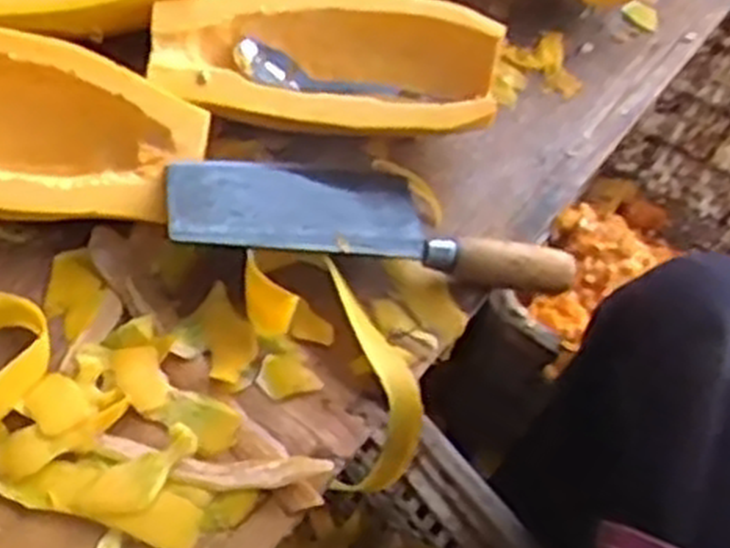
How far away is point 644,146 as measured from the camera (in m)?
1.219

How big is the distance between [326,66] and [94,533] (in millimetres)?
372

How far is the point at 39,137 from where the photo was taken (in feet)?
2.020

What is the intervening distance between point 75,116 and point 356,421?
0.892 ft

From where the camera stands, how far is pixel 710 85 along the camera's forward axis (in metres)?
1.127

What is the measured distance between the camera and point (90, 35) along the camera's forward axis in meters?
0.668

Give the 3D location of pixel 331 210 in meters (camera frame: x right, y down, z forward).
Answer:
(-0.024, -0.041, 0.621)

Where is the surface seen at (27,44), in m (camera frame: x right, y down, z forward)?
(-0.219, -0.149, 0.593)

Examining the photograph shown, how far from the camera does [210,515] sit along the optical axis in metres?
0.518

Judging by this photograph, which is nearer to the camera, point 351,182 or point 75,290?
point 75,290

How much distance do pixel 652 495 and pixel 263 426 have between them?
21.3cm

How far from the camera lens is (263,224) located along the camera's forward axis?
23.43 inches

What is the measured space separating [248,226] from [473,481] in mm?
237

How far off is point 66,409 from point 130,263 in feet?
0.390

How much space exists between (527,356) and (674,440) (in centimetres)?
30.6

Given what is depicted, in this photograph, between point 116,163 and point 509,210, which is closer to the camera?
point 116,163

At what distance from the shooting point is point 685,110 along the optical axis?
3.818ft

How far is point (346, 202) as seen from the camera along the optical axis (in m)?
0.639

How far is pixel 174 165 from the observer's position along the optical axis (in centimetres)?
60.8

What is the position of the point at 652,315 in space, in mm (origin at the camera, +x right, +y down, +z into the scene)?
(151, 22, 533)
